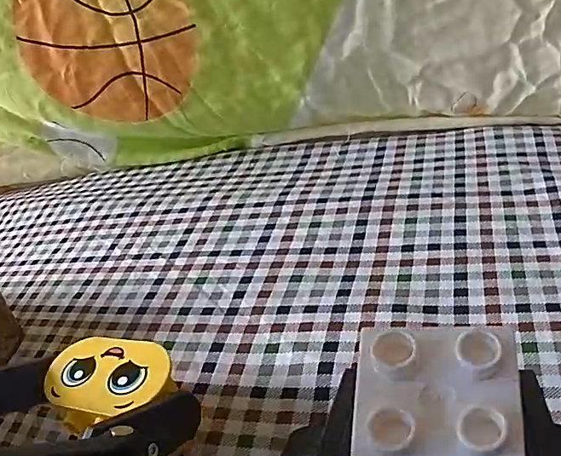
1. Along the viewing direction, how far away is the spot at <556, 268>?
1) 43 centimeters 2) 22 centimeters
2
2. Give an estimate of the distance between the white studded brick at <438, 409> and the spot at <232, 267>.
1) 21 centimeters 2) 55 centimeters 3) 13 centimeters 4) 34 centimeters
1
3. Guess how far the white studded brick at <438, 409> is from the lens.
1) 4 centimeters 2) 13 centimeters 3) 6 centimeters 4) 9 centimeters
4
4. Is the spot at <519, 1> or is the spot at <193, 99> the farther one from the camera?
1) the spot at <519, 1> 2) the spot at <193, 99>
2
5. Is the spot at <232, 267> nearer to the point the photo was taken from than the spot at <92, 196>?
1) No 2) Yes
2
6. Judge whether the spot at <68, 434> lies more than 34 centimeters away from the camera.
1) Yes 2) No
2
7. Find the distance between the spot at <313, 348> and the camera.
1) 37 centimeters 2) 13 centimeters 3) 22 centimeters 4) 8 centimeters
3
